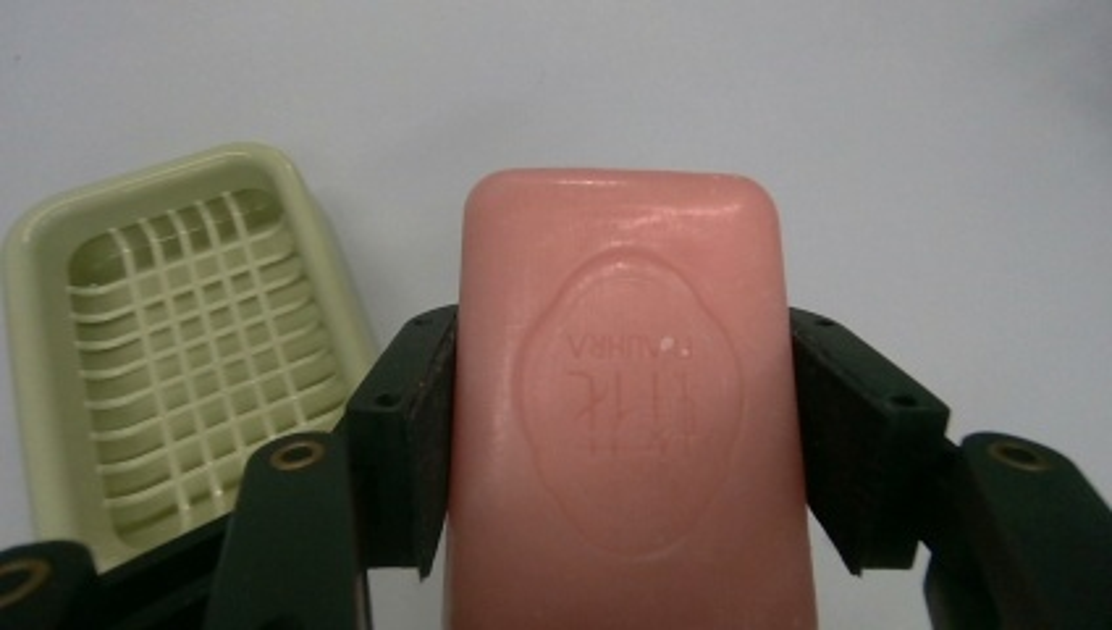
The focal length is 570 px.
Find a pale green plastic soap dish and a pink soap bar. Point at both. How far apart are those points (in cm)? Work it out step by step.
Pale green plastic soap dish: at (190, 339), depth ≈ 17.1 cm
Pink soap bar: at (628, 505), depth ≈ 7.6 cm
Difference in the image plane ≈ 12.2 cm
Depth difference = 17.1 - 7.6 = 9.5 cm
Straight-line distance = sqrt(difference in the image plane^2 + depth difference^2) = sqrt(12.2^2 + 9.5^2) = 15.5 cm
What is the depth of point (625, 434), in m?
0.078
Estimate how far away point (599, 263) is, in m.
0.083
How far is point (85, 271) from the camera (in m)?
0.178
